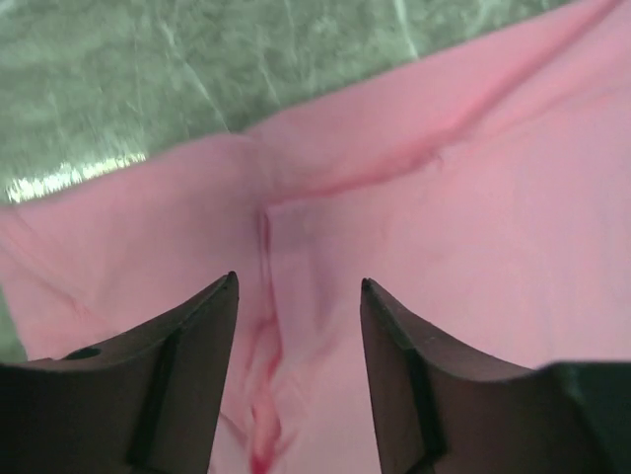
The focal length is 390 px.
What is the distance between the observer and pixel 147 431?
0.071 meters

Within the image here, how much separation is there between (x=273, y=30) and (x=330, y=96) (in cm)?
4.6

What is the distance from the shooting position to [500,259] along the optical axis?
27.9 cm

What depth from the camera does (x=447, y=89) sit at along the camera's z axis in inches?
9.48

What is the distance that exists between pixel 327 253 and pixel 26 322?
16.2cm

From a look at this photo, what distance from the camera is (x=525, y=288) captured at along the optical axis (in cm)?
29.2

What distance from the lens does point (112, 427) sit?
0.060 meters

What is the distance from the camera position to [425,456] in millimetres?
68

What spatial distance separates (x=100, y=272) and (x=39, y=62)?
3.97 inches

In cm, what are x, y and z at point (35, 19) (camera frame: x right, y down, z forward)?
(-12.4, -9.8, 17.1)

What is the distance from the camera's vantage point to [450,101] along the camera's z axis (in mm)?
243

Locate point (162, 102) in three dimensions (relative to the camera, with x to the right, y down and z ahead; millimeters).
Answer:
(-76, -69, 193)

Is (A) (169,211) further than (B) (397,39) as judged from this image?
No

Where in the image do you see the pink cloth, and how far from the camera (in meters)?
[444,217], 0.257 meters

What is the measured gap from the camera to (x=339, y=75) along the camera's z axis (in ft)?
0.719

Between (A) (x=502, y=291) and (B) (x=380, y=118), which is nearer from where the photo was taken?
(B) (x=380, y=118)

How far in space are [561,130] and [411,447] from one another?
0.285 metres
